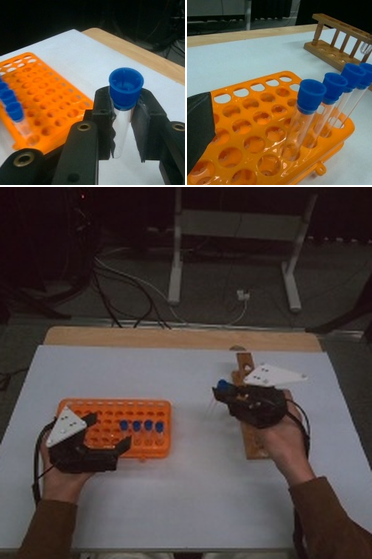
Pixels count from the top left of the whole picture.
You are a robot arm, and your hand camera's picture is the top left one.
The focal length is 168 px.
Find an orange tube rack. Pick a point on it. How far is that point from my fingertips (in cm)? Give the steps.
Where the fingertips would meet: at (118, 102), depth ≈ 11.2 cm
Orange tube rack: at (42, 100), depth ≈ 27.8 cm
Forward = object depth - fingertip depth = 27.8 - 11.2 = 16.6 cm
Right of the fingertips ≈ -11.3 cm
Down from the fingertips ≈ 0.7 cm
Distance = √(forward² + right² + down²) = √(16.6² + (-11.3)² + 0.7²) = 20.1 cm
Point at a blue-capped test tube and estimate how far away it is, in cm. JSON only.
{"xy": [123, 112], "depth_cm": 7.9}
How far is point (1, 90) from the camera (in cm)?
19.3
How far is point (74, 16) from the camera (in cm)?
138.6
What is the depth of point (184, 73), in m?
0.440
